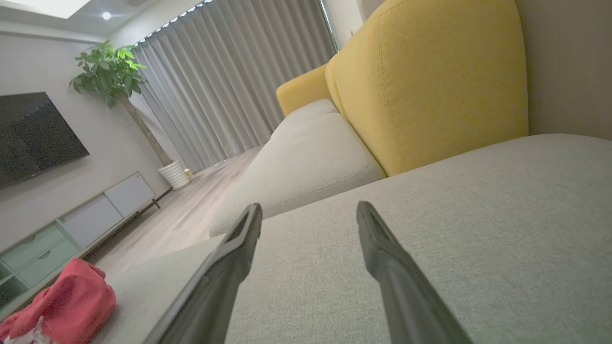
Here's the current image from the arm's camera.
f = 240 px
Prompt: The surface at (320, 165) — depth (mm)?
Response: 716 mm

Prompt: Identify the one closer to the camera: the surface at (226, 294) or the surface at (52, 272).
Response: The surface at (226, 294)

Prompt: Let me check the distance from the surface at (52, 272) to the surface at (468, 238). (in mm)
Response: 2563 mm

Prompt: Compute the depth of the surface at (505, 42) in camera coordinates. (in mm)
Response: 431 mm

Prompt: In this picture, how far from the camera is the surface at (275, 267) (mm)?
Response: 329 mm

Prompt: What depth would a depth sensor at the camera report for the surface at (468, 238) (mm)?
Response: 250 mm

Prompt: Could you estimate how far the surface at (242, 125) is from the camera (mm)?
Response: 3803 mm

